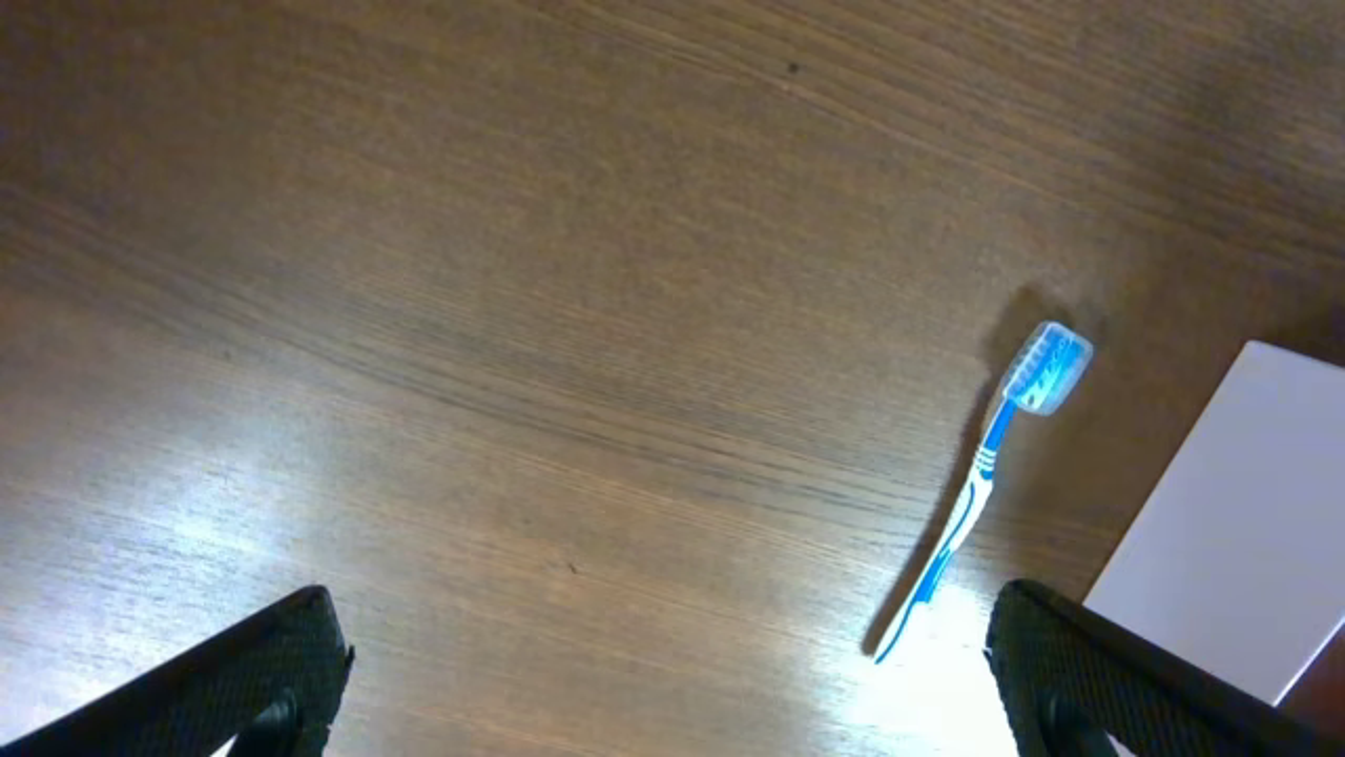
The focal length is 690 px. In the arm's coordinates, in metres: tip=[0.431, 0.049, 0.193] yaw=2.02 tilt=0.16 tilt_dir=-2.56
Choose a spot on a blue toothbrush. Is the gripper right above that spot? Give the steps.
Blue toothbrush: at (1053, 358)
Going straight down, the gripper lands at: (683, 317)
Offset right in the picture: about 0.152 m
Offset up in the picture: about -0.011 m
Picture right, in the arm's axes = (cos(yaw), sin(yaw)) = (cos(2.02), sin(2.02)) = (-0.434, 0.901)
Picture up, in the arm's axes = (-sin(yaw), cos(yaw)) = (-0.901, -0.434)
Move = offset right * picture right + offset up * picture up = 0.152 * (-0.434, 0.901) + (-0.011) * (-0.901, -0.434) = (-0.056, 0.142) m
Goal = tip + move = (0.431, 0.049) + (-0.056, 0.142) = (0.375, 0.191) m
Length of the move = sqrt((-0.056)^2 + 0.142^2) = 0.153 m
Lined up (within 0.02 m)? 0.153 >= 0.02, so no
